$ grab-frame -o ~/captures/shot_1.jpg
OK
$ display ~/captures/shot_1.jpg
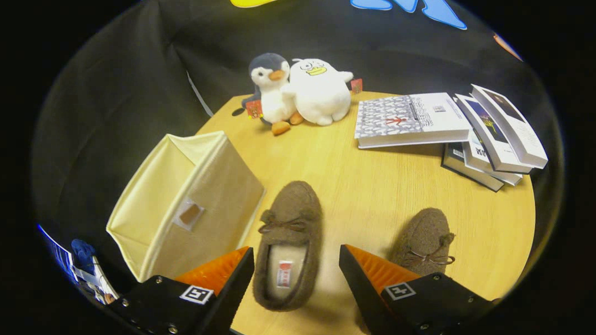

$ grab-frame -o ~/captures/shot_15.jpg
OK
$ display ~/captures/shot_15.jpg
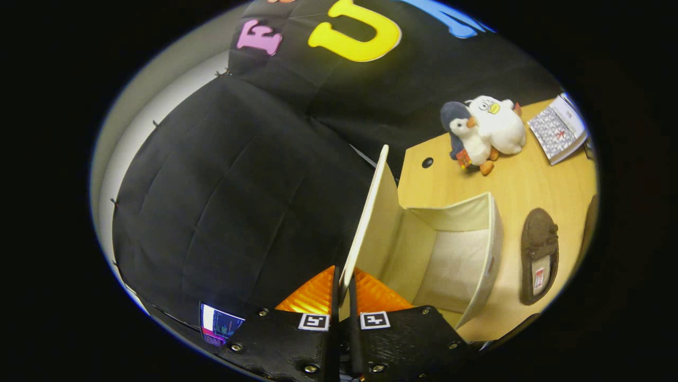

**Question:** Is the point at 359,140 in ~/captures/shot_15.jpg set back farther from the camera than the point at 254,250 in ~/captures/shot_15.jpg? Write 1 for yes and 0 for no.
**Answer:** 1

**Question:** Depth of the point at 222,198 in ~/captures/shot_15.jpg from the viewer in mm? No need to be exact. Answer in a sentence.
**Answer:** It's 638 millimetres away.

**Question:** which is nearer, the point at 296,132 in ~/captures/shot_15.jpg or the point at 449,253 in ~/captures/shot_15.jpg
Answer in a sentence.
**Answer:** The point at 449,253 in ~/captures/shot_15.jpg is closest.

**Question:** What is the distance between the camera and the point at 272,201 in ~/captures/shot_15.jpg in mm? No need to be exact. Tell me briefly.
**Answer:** 765 millimetres or so.

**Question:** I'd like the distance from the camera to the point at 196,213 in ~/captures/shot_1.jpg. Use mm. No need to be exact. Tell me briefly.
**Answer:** Estimated at 196 millimetres.

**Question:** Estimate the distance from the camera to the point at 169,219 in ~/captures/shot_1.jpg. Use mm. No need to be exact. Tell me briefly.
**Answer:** About 158 millimetres.

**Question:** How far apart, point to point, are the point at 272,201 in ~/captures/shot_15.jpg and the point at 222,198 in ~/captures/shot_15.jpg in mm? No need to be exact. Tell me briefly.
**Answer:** About 244 millimetres.

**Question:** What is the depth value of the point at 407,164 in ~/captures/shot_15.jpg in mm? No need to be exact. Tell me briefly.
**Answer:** 745 millimetres or so.

